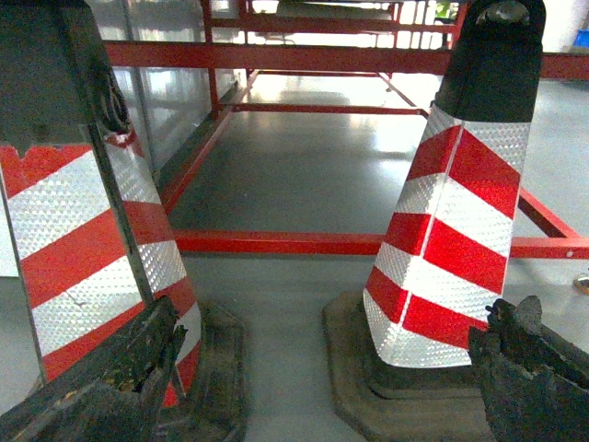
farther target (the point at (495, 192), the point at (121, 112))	The point at (495, 192).
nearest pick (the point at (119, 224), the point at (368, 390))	The point at (119, 224).
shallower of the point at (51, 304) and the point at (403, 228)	The point at (51, 304).
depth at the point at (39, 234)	0.416 meters.
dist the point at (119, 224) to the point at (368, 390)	0.511 meters.
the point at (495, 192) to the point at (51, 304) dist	0.593 meters.
